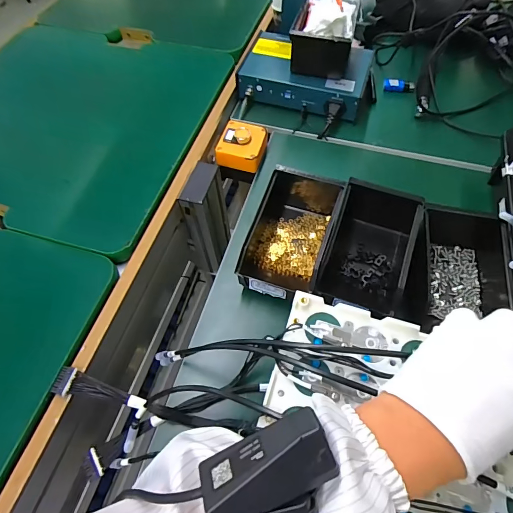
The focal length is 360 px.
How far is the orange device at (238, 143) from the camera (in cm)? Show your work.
Opposite edges: (218, 140), (264, 152)
Physical size ≈ 8.1 cm
Size in the image = √((264 − 218)² + (152 − 140)²) = 48 px
Distance from the camera = focal length × physical size ÷ size in the image = 360 × 8.1 ÷ 48 = 60.8 cm
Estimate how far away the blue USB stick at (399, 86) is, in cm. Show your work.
Opposite edges: (383, 85), (415, 87)
Physical size ≈ 6.4 cm
Size in the image = √((415 − 383)² + (87 − 85)²) = 32 px
Distance from the camera = focal length × physical size ÷ size in the image = 360 × 6.4 ÷ 32 = 72.0 cm
